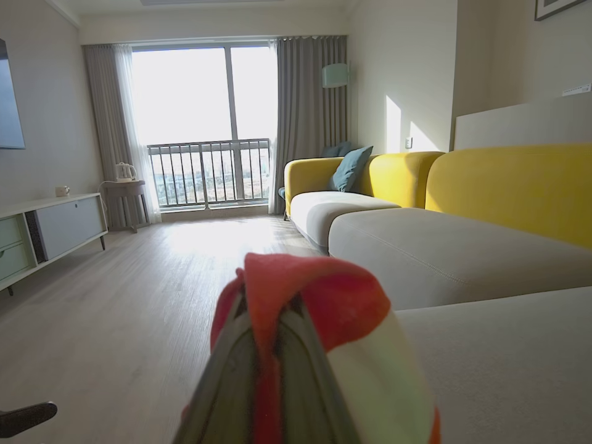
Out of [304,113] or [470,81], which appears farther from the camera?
[304,113]

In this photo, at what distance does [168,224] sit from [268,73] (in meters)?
2.129

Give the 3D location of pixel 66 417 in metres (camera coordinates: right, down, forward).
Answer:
(-0.636, 0.546, 0.773)

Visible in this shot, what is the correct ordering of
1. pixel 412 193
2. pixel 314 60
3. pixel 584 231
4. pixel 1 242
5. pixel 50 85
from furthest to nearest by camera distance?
pixel 314 60 → pixel 50 85 → pixel 412 193 → pixel 1 242 → pixel 584 231

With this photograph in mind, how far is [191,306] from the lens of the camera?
1.421m

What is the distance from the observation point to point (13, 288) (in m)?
1.639

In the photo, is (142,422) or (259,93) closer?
(142,422)

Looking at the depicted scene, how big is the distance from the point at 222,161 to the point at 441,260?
10.492ft

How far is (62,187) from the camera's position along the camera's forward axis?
2.176 metres

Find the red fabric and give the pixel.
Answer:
[304, 296]

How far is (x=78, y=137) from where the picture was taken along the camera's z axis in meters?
2.697

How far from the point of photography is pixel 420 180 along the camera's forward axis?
1821 mm

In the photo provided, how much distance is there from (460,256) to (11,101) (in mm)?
2671

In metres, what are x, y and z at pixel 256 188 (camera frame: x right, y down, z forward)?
(-0.497, -0.426, 3.822)

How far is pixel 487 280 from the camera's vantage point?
0.780 metres

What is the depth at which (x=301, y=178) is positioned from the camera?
2.843 meters

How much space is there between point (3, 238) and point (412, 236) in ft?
6.065

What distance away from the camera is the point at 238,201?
148.09 inches
